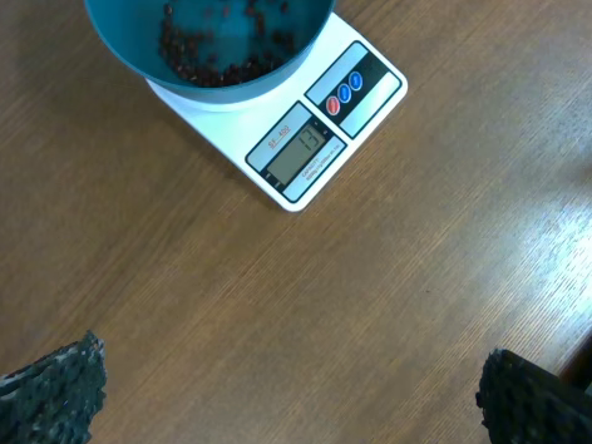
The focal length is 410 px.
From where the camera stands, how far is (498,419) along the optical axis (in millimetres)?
92

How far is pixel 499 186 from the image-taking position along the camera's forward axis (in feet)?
1.152

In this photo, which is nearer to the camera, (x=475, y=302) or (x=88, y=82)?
(x=475, y=302)

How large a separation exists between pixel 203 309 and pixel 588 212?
0.340 meters

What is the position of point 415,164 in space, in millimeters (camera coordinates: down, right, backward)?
(-50, 104, -353)

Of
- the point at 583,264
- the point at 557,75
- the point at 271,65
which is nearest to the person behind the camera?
the point at 271,65

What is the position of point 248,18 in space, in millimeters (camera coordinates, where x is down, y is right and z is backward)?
(-164, -38, -327)

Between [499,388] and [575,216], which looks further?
[575,216]

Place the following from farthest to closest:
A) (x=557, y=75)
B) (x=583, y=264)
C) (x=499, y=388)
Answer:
1. (x=557, y=75)
2. (x=583, y=264)
3. (x=499, y=388)

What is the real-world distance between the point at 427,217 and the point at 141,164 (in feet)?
0.820

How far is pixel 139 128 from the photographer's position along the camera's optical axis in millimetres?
357

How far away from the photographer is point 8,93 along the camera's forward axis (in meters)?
0.361

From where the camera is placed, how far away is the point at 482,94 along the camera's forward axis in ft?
1.188

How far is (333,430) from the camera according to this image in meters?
0.324

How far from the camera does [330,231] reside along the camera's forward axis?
0.345m

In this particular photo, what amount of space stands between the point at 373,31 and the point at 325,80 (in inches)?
3.05

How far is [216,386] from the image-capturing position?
0.328m

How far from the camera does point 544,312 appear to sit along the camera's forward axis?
337 millimetres

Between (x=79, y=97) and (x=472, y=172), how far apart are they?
352 mm

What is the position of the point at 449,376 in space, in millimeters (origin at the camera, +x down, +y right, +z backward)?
(127, 126, -330)

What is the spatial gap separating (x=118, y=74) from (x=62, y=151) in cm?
8.4

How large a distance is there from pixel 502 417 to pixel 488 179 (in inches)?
11.77

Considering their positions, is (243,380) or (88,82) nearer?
(243,380)
